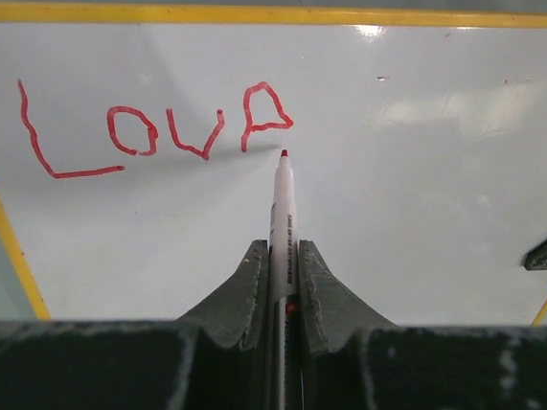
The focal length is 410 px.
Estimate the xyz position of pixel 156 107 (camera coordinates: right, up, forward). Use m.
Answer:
(-0.048, 0.040, 0.172)

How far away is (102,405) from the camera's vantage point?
0.102 ft

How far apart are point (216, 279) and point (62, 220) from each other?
84mm

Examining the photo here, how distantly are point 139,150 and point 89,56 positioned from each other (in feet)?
0.141

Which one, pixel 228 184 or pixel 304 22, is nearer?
pixel 304 22

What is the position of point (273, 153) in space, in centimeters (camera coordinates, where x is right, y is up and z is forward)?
(0.0, 2.4, 19.3)

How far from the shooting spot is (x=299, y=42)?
165 millimetres

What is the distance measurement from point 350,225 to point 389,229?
0.025m

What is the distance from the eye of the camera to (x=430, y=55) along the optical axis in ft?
0.580

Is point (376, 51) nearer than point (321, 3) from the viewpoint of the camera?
Yes

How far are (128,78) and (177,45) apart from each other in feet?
0.077

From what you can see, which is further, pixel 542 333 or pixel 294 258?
pixel 294 258

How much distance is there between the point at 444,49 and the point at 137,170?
0.481ft

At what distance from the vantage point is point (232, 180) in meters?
0.199

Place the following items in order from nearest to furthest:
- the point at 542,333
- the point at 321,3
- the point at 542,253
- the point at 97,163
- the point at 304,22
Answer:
the point at 542,333
the point at 304,22
the point at 97,163
the point at 542,253
the point at 321,3

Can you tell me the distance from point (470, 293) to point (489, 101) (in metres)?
0.147

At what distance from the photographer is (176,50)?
16.0cm

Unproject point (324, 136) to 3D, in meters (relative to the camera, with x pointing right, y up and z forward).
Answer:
(0.024, 0.032, 0.192)

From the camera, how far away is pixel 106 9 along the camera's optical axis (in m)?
0.148

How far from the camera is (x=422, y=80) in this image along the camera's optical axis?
0.601ft

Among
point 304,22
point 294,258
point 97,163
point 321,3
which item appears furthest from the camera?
point 321,3

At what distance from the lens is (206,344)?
3.6 cm

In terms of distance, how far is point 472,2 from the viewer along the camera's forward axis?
0.445 metres
